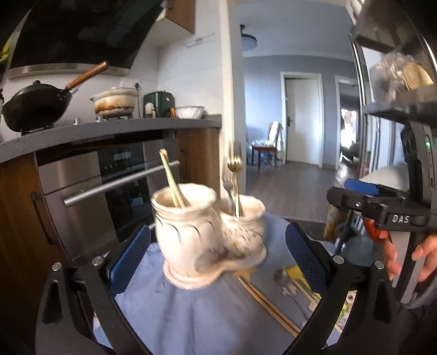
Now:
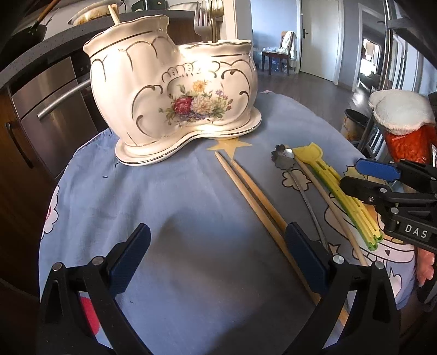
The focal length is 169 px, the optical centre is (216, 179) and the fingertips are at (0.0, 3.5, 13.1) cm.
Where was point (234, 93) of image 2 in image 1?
[254, 247]
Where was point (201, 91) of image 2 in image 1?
[235, 247]
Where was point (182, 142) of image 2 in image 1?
[218, 274]
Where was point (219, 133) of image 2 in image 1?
[241, 267]
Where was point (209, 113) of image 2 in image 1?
[237, 257]
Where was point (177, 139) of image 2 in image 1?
[214, 272]
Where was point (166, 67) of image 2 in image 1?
[217, 236]
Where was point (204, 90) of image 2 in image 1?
[236, 246]
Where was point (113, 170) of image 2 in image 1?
[163, 287]
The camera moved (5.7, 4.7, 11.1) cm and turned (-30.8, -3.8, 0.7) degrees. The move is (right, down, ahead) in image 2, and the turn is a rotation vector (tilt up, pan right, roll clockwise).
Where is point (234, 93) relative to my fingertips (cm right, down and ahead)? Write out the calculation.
Same point in image 1: (254, 247)
Lens distortion: too large to triangulate
Depth ≈ 14.3 cm
Right of the camera ≈ 1.7 cm
Down from the camera ≈ -8.0 cm
Offset = (right, down, depth) - fingertips = (1.7, -8.0, 14.3) - (0.0, 3.5, 13.1) = (1.7, -11.5, 1.2) cm
Between the fingers? no
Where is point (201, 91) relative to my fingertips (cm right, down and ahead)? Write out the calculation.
Same point in image 1: (235, 247)
Lens distortion: too large to triangulate
Depth ≈ 13.7 cm
Right of the camera ≈ -1.3 cm
Down from the camera ≈ -7.9 cm
Offset = (right, down, depth) - fingertips = (-1.3, -7.9, 13.7) - (0.0, 3.5, 13.1) = (-1.3, -11.4, 0.6) cm
Between the fingers? no
